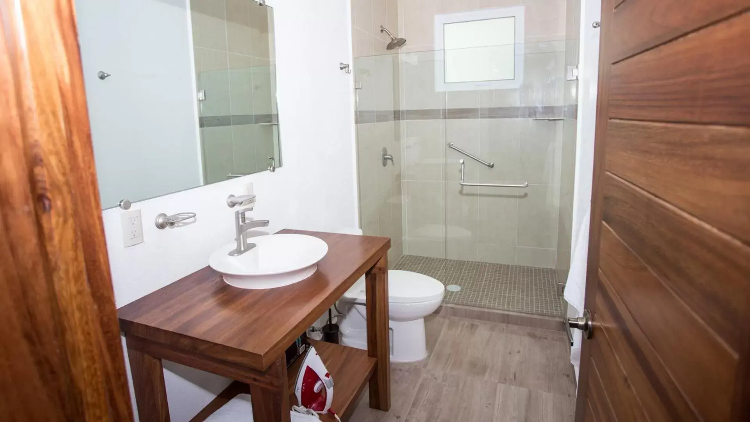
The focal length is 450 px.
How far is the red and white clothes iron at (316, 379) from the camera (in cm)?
167.6
